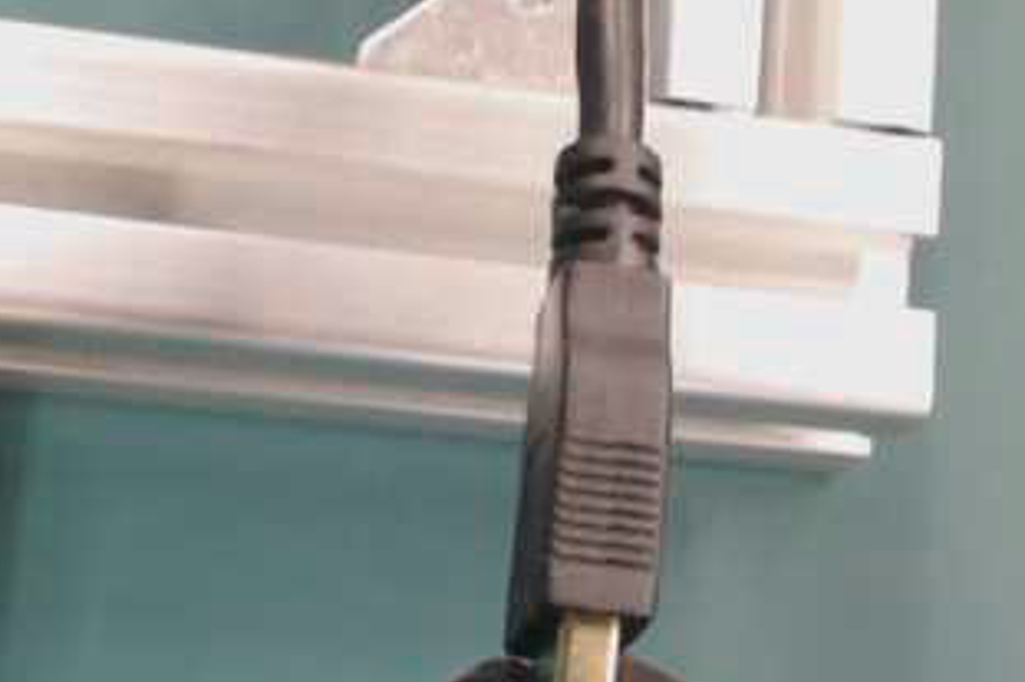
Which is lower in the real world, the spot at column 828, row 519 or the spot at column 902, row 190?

the spot at column 828, row 519

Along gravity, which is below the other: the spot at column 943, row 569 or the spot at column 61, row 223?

the spot at column 943, row 569

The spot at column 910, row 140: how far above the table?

2.9cm

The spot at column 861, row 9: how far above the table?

2.6cm

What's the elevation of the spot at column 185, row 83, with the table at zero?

3.0cm

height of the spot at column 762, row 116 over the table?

2.1cm

